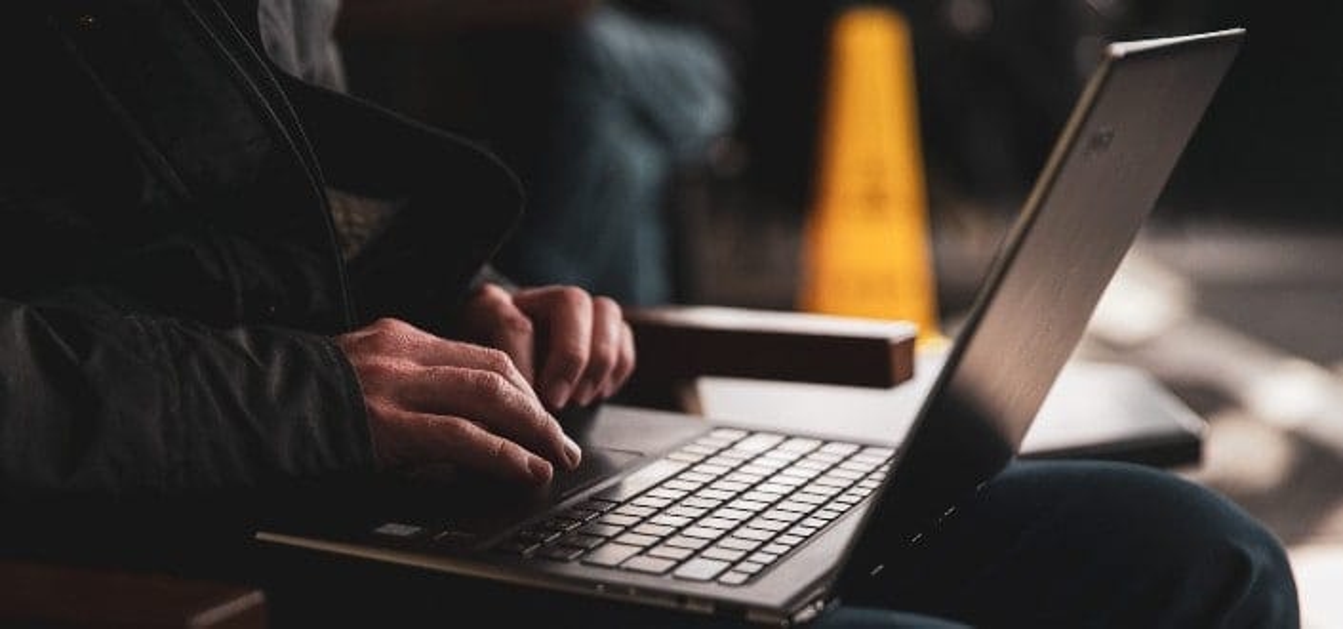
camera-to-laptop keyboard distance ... 106 cm.
